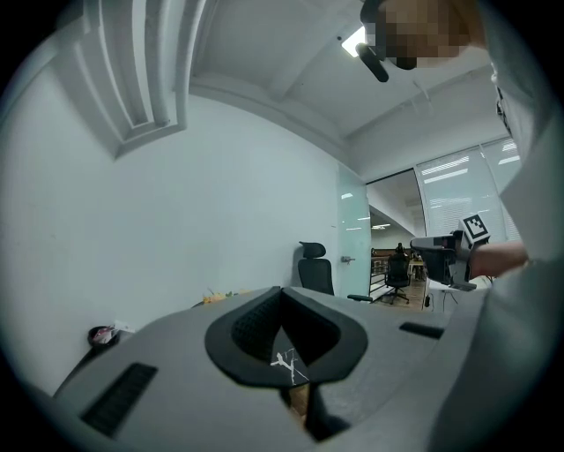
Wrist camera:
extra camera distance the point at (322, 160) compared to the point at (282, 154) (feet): 1.2
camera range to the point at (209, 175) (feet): 3.2
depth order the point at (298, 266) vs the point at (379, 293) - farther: point at (379, 293)
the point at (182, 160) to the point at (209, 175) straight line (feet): 0.8
